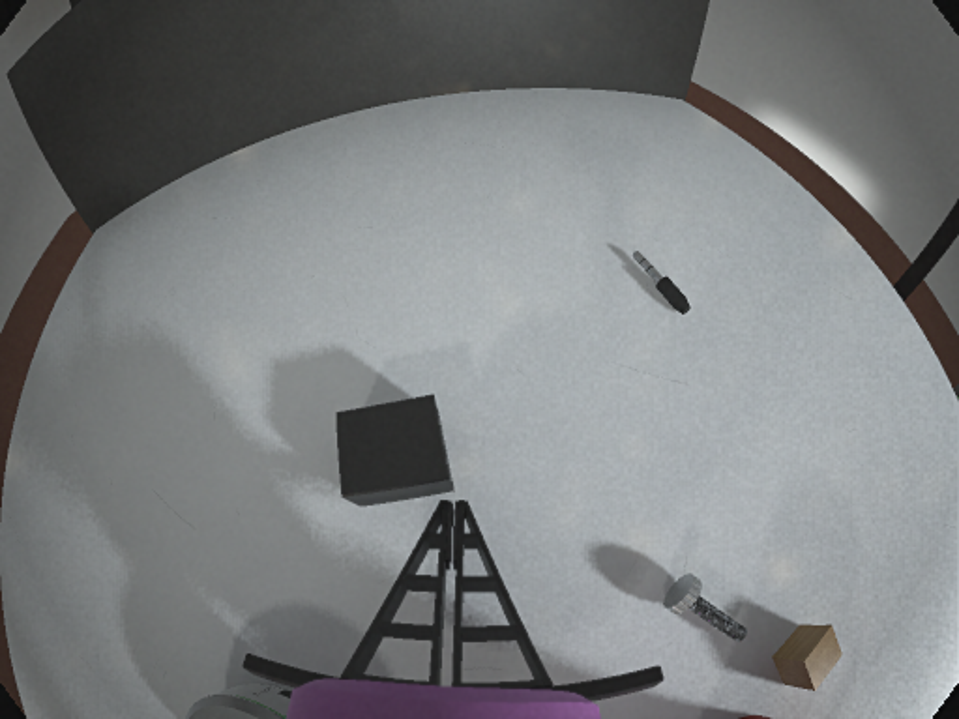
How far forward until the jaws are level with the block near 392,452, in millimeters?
approximately 9 mm
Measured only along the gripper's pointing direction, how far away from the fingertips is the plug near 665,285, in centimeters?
approximately 10.9 cm
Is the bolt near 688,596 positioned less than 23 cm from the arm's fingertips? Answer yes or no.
yes
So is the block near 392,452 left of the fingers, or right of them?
left
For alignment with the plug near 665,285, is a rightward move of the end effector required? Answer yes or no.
yes
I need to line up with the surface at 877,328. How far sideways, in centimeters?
43.3 cm right
